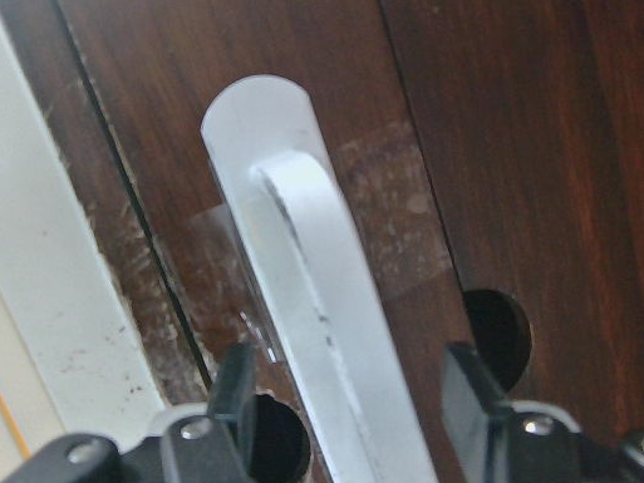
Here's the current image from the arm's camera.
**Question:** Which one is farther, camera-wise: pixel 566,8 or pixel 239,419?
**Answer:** Pixel 566,8

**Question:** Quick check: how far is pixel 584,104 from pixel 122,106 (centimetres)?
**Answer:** 13.4 centimetres

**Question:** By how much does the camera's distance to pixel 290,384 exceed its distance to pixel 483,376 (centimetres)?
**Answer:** 4.0 centimetres

